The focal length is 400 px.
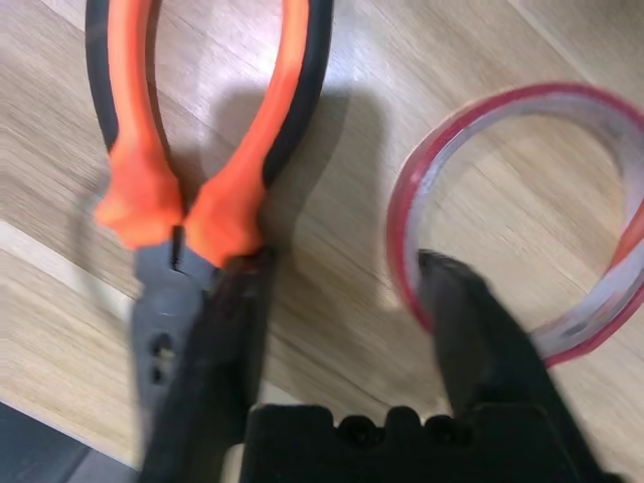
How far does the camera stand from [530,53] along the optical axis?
4.87 inches

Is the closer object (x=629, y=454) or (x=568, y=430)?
(x=568, y=430)

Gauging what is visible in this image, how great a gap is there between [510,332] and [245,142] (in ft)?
0.27

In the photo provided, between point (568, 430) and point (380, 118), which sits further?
point (380, 118)

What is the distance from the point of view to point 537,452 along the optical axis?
0.190 ft

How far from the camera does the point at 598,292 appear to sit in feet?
0.47

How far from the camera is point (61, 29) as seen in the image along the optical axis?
0.11 metres

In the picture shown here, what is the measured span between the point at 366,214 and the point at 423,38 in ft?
0.19

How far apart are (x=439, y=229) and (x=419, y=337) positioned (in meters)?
0.04

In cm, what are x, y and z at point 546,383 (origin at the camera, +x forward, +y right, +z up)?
(7.6, 4.5, -2.7)

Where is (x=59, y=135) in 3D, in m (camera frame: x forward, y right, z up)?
(0.120, -0.078, 0.033)

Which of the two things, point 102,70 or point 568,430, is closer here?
point 568,430

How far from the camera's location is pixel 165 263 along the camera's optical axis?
4.32 inches

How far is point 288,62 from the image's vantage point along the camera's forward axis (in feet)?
0.35

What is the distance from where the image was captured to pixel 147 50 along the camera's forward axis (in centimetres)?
11.7

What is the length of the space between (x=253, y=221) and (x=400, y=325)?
67 millimetres

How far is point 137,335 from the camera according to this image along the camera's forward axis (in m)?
0.11

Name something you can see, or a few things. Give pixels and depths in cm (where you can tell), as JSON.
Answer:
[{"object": "pliers", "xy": [228, 206], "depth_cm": 10.9}, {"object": "red tape ring", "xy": [523, 211]}]
